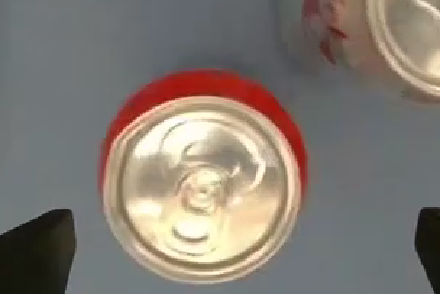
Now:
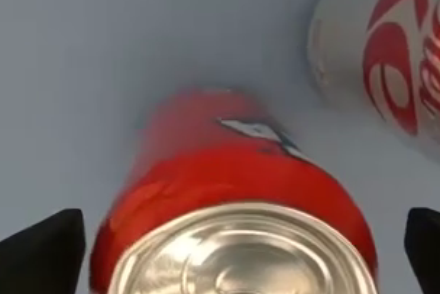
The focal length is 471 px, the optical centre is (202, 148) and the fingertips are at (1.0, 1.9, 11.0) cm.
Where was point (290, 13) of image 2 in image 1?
[263, 2]
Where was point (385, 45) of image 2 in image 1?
[310, 1]
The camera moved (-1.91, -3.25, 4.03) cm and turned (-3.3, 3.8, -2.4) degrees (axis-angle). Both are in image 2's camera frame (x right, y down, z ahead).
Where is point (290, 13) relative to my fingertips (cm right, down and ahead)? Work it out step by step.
Match in image 1: (263, 2)
Lens distortion: small
With the camera's turn undone = (263, 2) rotated by (3.3, -3.8, 2.4) degrees = (239, -25)
Shift in x = 239 - 290 = -51 px
Pixels from centre = 239 - 202 = 37 px
Depth = (focal length * move right - pixels from centre * move ahead) / shift = (471 * (-1.91) - 37 * 4.03) / (-51) = (-899.61 - 149.11) / (-51) = -1048.72 / (-51) = 20.6 cm
Right of the camera = (x - centre x) * depth / focal length = (290 - 202) * 20.6 / 471 = 3.8 cm
Down from the camera = (y - centre y) * depth / focal length = (13 - 148) * 20.6 / 471 = -5.9 cm
Offset = (right, down, depth) - fingertips = (3.8, -5.9, 20.6) - (1.0, 1.9, 11.0) = (2.8, -7.8, 9.6) cm
Between the fingers? no
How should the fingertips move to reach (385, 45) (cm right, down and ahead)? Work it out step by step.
Match in image 1: (310, 1)
Lens distortion: small
With the camera's turn undone = (310, 1) rotated by (3.3, -3.8, 2.4) degrees = (286, -23)
Shift in x = 286 - 385 = -99 px
Pixels from centre = 286 - 202 = 84 px
Depth = (focal length * move right - pixels from centre * move ahead) / shift = (471 * (-1.91) - 84 * 4.03) / (-99) = (-899.61 - 338.52) / (-99) = -1238.13 / (-99) = 12.5 cm
Right of the camera = (x - centre x) * depth / focal length = (385 - 202) * 12.5 / 471 = 4.9 cm
Down from the camera = (y - centre y) * depth / focal length = (45 - 148) * 12.5 / 471 = -2.7 cm
Offset = (right, down, depth) - fingertips = (4.9, -2.7, 12.5) - (1.0, 1.9, 11.0) = (3.9, -4.6, 1.5) cm
Between the fingers? no
